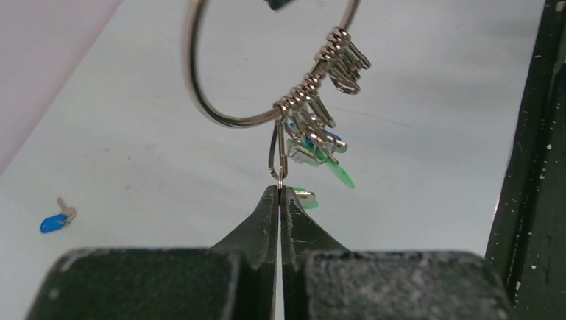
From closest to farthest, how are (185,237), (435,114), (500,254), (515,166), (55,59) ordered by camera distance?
1. (500,254)
2. (515,166)
3. (435,114)
4. (185,237)
5. (55,59)

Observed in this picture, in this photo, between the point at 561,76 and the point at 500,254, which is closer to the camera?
the point at 500,254

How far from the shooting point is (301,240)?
0.085m

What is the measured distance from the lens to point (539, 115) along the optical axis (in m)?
0.319

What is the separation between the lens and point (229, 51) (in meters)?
0.487

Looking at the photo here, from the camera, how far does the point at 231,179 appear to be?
1.308 feet

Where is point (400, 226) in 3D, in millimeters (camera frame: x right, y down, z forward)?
(118, 67, 319)

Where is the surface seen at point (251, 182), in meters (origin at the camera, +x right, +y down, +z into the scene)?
(-0.039, 0.028, 0.388)

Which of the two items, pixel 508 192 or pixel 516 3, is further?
pixel 516 3

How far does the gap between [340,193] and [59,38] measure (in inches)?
22.52

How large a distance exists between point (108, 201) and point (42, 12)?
35.9 cm

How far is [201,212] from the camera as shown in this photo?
1.290 ft

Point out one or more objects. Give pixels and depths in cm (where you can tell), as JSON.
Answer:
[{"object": "blue key", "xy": [54, 222], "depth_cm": 45.2}, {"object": "keys", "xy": [315, 145]}, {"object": "keyring", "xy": [191, 80]}]

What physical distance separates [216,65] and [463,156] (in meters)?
0.358

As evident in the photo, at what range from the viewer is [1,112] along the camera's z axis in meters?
0.521

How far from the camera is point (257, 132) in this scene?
41.4cm

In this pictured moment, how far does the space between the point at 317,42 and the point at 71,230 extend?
1.434 ft

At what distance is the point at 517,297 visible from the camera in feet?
0.874
